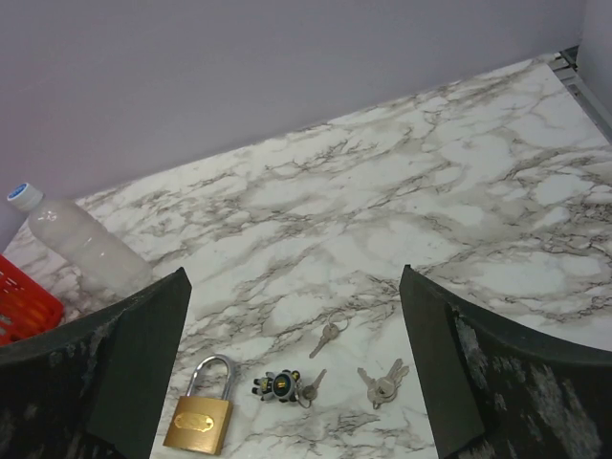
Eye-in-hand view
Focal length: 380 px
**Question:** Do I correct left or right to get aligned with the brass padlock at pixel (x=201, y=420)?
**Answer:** The brass padlock at pixel (x=201, y=420) lies to the gripper's left.

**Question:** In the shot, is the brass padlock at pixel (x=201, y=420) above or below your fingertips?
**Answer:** In the shot, the brass padlock at pixel (x=201, y=420) is below the fingertips.

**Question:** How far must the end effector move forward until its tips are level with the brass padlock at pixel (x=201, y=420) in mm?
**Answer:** The along-axis distance from the fingertips to the brass padlock at pixel (x=201, y=420) works out to 19 millimetres.

